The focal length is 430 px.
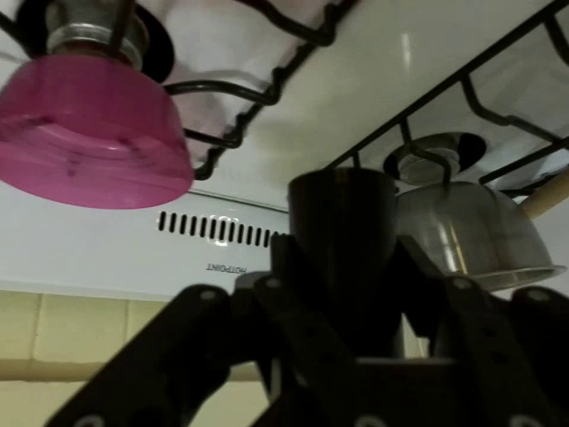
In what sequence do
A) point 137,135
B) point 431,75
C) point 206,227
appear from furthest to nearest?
point 206,227 > point 431,75 > point 137,135

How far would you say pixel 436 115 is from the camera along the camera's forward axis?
371 mm

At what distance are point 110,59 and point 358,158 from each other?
235 millimetres

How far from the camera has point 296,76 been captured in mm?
296

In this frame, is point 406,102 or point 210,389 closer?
point 210,389

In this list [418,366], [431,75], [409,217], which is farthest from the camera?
[409,217]

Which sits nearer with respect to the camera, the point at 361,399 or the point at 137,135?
the point at 361,399

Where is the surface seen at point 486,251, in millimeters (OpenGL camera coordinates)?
(149, -28, -333)

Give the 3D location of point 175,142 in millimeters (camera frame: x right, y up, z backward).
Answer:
(-61, 40, -241)

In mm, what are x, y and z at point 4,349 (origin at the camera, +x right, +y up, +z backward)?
(-251, -121, -375)

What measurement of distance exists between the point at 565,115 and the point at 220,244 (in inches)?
13.05

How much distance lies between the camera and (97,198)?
11.34 inches

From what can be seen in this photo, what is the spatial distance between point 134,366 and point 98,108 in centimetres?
15.4

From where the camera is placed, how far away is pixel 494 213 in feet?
1.158

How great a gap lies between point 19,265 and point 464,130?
40.6cm

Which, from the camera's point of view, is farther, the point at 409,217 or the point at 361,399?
the point at 409,217

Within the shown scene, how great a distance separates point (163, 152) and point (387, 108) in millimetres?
178

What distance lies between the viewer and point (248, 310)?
4.70 inches

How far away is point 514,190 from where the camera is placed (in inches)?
19.01

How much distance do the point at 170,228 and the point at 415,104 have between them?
0.820 ft

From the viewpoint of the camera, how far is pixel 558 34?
10.35 inches

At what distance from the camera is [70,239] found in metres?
0.377

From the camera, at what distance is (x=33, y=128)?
0.715ft
